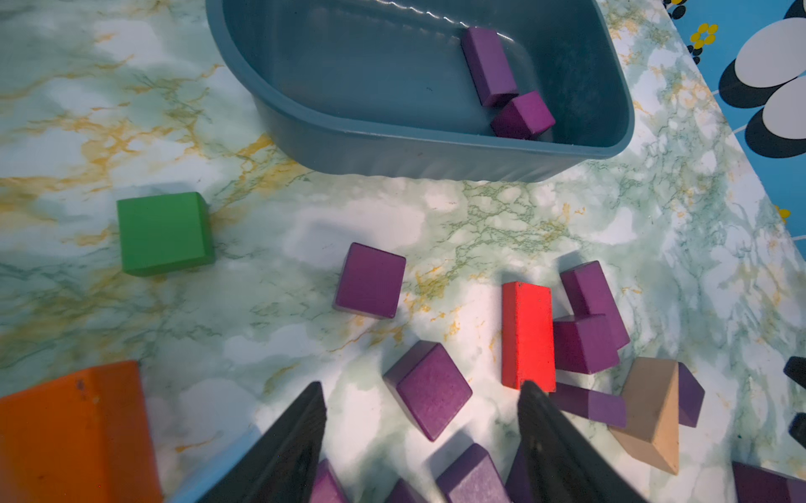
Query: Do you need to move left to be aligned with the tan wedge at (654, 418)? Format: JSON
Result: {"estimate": false}
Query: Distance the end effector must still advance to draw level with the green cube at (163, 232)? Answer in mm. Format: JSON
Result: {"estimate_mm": 49}
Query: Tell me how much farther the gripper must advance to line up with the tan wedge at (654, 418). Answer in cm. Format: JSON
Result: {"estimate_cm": 4.9}
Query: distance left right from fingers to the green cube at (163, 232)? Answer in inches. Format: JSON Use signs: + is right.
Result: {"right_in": -4.4}
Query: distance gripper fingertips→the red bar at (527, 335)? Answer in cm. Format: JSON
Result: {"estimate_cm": 10.9}
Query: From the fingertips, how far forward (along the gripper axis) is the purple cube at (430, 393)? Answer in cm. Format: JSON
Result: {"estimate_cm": 2.6}
